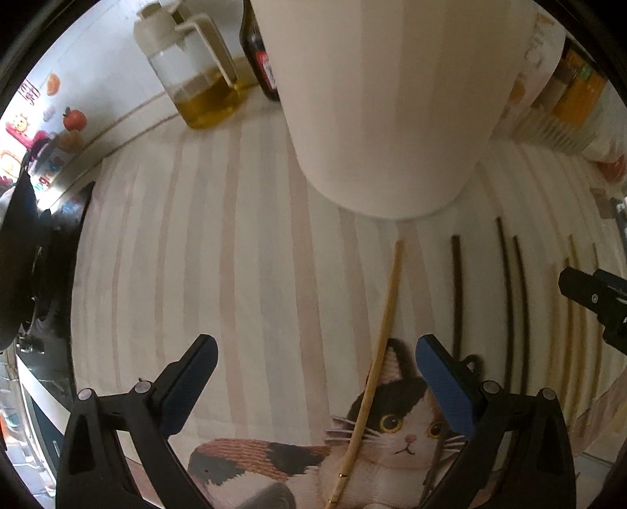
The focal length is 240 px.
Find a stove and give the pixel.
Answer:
[24, 255]

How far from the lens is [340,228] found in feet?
0.58

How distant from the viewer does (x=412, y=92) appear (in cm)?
7.1

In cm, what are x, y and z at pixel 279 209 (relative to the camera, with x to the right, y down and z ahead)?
(-2.9, -4.4, 18.6)

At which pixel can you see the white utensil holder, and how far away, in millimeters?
(392, 98), 77 millimeters

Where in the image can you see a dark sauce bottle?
[261,59]

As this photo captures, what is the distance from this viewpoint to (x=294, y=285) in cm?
16.9

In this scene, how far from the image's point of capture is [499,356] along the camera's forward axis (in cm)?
13.0

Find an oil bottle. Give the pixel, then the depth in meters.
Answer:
[204,78], 0.174 meters

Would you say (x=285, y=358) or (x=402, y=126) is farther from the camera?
(x=285, y=358)

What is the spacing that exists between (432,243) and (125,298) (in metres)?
0.29

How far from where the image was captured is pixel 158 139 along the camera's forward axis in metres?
0.24

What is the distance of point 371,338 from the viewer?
0.15 meters

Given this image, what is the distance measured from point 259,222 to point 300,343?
0.324ft

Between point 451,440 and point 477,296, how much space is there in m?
0.11

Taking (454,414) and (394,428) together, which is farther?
(394,428)

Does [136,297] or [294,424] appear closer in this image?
[294,424]

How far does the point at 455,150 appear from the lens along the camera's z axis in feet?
0.34

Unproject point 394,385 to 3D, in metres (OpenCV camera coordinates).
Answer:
(0.052, 0.081, 0.138)

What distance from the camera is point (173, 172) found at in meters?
0.22

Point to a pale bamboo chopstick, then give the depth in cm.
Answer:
[386, 329], 15.2 cm

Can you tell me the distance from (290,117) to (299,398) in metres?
0.18
